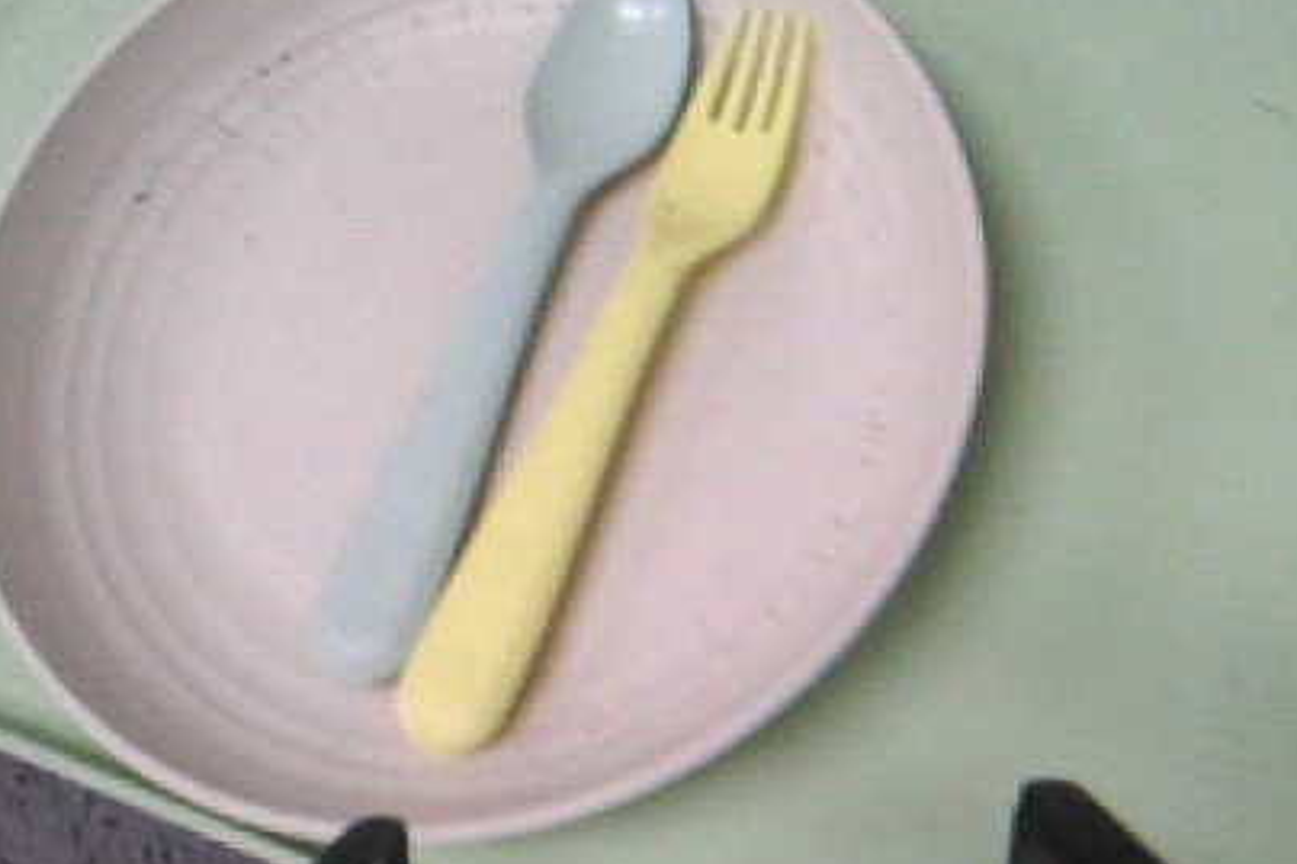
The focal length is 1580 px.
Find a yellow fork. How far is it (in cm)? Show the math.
Location: (723, 162)
Edge pixels: (430, 749), (799, 17)
Apparent size = √((799 - 430)² + (749 - 17)²) = 820 px
Physical size ≈ 16.8 cm
Distance from the camera = focal length · physical size / apparent size = 1580 · 16.8 / 820 = 32.4 cm
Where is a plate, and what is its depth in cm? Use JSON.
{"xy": [239, 242], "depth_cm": 34.3}
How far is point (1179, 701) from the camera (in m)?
0.28
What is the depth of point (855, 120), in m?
0.33
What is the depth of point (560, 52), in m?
0.34
